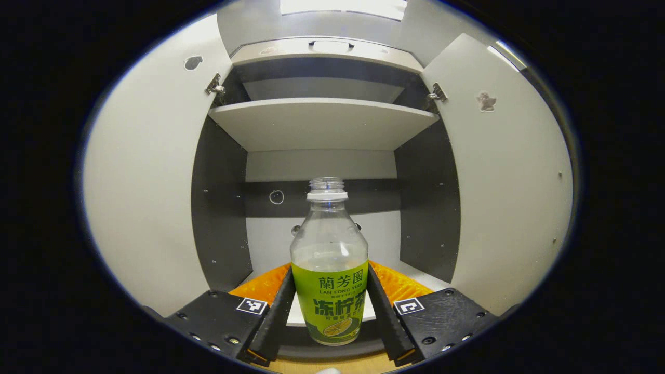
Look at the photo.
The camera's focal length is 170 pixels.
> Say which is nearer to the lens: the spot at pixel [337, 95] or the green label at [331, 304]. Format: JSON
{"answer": "green label at [331, 304]"}
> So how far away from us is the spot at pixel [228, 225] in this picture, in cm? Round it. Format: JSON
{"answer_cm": 32}
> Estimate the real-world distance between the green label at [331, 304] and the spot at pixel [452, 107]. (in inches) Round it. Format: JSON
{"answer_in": 15}
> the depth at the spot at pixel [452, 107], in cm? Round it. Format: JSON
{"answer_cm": 22}
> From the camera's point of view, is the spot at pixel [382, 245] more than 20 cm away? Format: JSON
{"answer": true}
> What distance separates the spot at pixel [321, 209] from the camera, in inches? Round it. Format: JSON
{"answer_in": 5}
